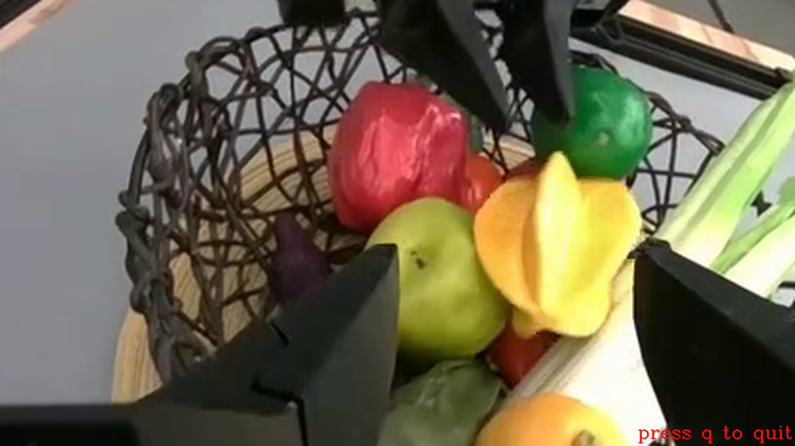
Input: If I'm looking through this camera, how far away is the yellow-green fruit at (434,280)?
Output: around 26.2 cm
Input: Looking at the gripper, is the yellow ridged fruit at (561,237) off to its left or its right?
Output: right
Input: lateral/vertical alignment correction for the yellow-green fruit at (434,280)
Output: left: 2.6 cm; down: 8.1 cm
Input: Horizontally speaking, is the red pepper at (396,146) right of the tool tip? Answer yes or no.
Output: no
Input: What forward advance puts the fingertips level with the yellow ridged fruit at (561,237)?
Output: around 12.9 cm
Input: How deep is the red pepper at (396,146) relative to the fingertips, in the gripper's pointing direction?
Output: around 20.1 cm
